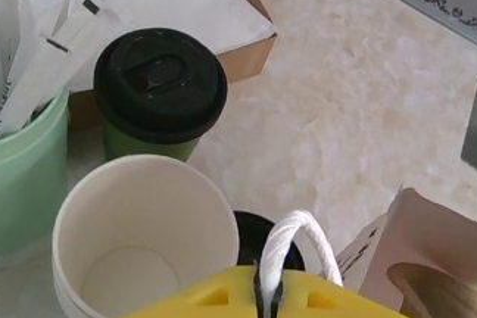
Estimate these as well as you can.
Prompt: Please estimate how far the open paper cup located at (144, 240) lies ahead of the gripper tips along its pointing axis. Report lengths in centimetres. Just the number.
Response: 21.9

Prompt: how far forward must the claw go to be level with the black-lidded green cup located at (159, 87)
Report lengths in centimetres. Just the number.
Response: 26.6

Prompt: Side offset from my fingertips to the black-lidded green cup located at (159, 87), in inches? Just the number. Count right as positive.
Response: -2.7

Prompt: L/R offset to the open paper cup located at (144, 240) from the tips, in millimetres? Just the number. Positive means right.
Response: -78

